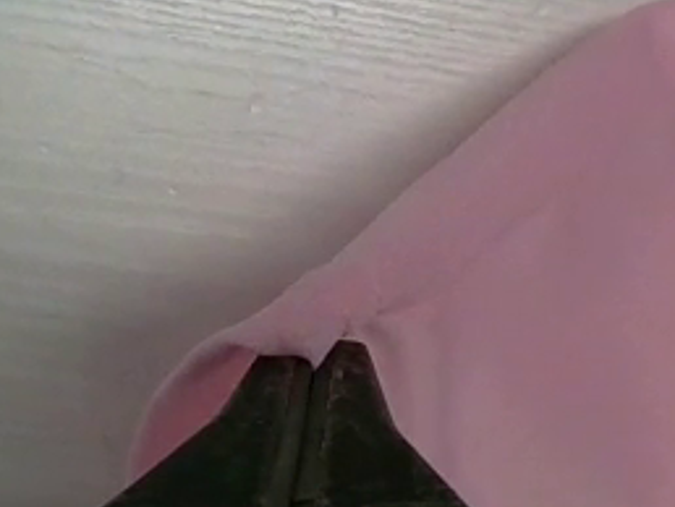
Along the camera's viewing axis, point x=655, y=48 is 23 cm out.
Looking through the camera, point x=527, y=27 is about 23 cm away.
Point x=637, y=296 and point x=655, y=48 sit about 6 cm from each other.
